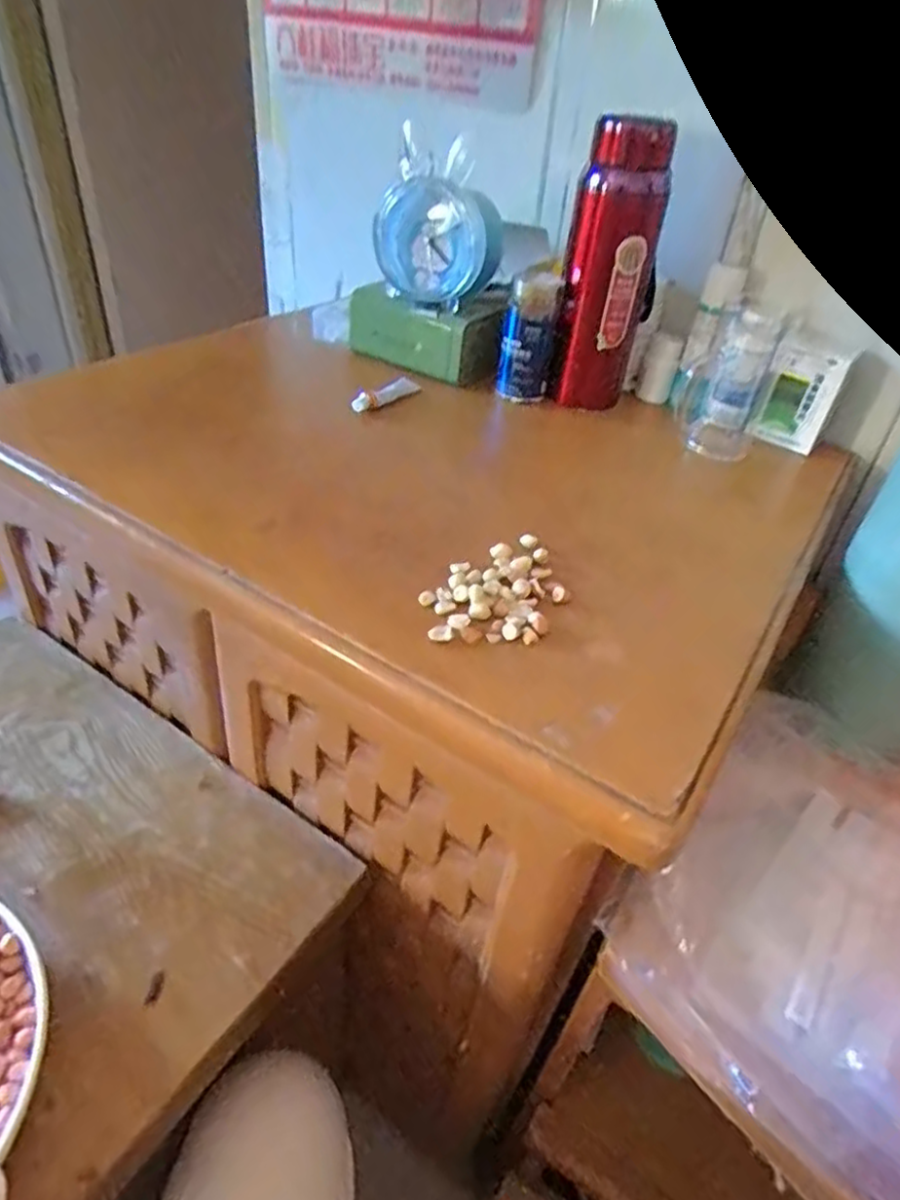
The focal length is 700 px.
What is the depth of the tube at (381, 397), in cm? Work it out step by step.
Edges: (350, 407), (418, 384)
Real size ≈ 7.0 cm
Apparent size = √((418 − 350)² + (407 − 384)²) = 72 px
Distance = focal length × real size ÷ apparent size = 700 × 7.0 ÷ 72 = 68.1 cm
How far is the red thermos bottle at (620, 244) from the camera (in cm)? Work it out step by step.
Edges: (631, 115), (588, 411)
Real size ≈ 28.5 cm
Apparent size = √((631 − 588)² + (411 − 115)²) = 299 px
Distance = focal length × real size ÷ apparent size = 700 × 28.5 ÷ 299 = 66.7 cm
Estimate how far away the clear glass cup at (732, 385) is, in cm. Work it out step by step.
Edges: (756, 310), (704, 457)
Real size ≈ 14.7 cm
Apparent size = √((756 − 704)² + (457 − 310)²) = 156 px
Distance = focal length × real size ÷ apparent size = 700 × 14.7 ÷ 156 = 66.0 cm
